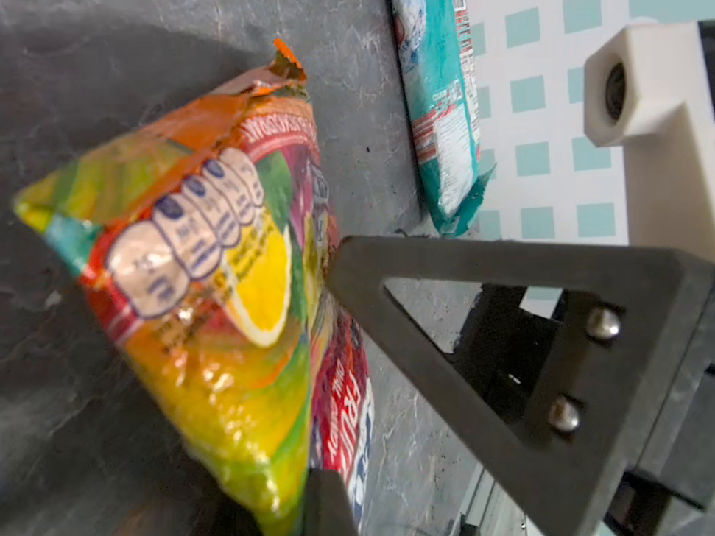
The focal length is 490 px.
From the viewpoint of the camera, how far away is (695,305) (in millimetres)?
119

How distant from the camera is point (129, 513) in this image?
0.12 meters

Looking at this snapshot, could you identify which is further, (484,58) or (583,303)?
(484,58)

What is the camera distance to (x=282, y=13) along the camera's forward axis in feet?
0.59

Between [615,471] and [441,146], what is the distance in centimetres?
21.2

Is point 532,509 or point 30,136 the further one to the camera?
point 532,509

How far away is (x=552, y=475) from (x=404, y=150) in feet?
0.68

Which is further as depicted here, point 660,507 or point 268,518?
point 660,507

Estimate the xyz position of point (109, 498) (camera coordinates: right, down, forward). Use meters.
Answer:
(-0.058, 0.050, 0.110)

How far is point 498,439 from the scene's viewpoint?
13.1 centimetres

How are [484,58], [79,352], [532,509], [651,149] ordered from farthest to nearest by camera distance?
1. [484,58]
2. [651,149]
3. [532,509]
4. [79,352]

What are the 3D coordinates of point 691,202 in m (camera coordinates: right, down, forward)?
(0.095, -0.019, 0.162)

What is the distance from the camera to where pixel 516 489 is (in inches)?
5.03

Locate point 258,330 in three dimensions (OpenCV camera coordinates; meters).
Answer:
(-0.017, 0.009, 0.080)

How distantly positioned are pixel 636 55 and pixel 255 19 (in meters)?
0.12

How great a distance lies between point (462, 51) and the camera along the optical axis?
1.134 ft

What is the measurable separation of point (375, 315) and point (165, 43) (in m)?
0.09

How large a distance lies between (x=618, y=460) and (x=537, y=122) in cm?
43.9

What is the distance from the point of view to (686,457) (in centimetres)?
12.5

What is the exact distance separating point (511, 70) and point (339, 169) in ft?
1.17

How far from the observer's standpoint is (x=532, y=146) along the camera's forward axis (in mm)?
512

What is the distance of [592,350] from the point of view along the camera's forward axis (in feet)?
0.41

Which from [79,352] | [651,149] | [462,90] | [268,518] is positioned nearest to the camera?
[268,518]
